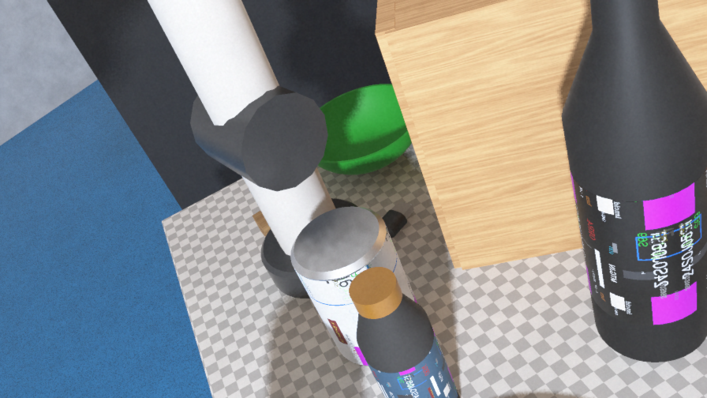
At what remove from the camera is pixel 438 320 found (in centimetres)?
55.2

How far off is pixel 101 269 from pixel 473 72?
5.503 feet

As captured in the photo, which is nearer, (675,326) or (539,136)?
(675,326)

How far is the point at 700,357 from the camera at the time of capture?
0.46m

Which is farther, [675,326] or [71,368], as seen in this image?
[71,368]

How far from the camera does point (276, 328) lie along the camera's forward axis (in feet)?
1.98

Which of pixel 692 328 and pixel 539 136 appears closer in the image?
pixel 692 328

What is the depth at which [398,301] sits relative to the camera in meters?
0.41

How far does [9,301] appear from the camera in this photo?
1943 mm

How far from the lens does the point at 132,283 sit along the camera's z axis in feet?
5.96

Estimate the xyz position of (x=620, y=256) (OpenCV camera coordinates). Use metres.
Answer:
(0.160, 0.034, 0.408)

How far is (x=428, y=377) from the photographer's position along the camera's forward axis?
43.6cm

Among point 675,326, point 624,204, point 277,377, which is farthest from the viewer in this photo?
point 277,377

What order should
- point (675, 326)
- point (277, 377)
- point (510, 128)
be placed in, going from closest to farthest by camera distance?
point (675, 326), point (510, 128), point (277, 377)

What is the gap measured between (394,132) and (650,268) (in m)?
0.40

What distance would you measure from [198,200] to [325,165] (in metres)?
0.50

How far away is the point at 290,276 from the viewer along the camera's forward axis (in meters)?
0.60

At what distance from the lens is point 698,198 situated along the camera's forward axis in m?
0.38

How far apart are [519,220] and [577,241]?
0.05 metres

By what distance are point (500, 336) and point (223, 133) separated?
0.26m

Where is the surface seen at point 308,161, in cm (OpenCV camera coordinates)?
(-3.6, -3.0, 54.6)

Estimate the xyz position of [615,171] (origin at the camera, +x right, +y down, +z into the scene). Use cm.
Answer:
(14.0, -1.5, 36.6)

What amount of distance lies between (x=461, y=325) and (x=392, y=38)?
0.765ft
